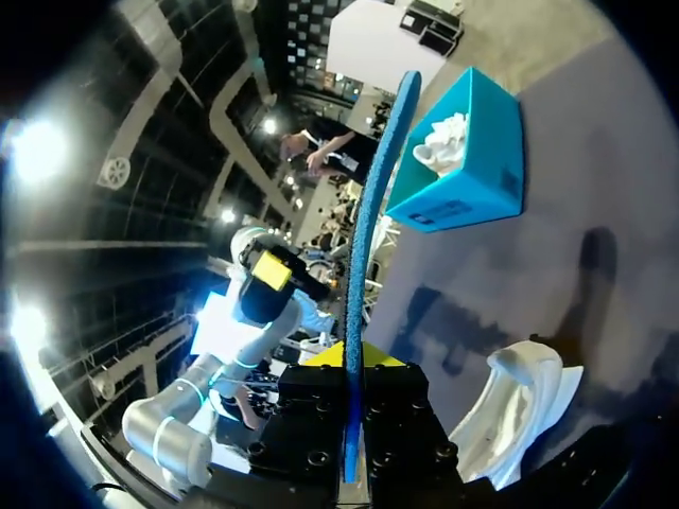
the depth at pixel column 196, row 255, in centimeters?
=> Approximately 498.8 centimeters.
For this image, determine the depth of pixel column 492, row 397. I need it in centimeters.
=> Approximately 16.8 centimeters.
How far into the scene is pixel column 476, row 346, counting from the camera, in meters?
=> The camera is 0.305 meters from pixel column 476, row 346.
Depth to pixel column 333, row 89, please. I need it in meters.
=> I'd say 5.493 meters.
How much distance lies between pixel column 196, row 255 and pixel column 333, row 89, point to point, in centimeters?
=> Looks like 638.8 centimeters.
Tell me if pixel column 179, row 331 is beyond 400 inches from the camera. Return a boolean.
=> false
